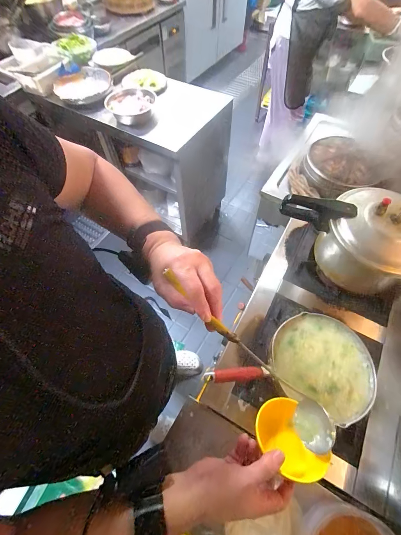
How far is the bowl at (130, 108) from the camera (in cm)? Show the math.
Endpoints: (104, 103), (155, 103)
Physical size ~ 22.5 cm
Apparent size = 155 - 104 = 51 px
Focal length ~ 260 px
Depth = focal length * physical size / apparent size = 260 * 22.5 / 51 = 114.7 cm
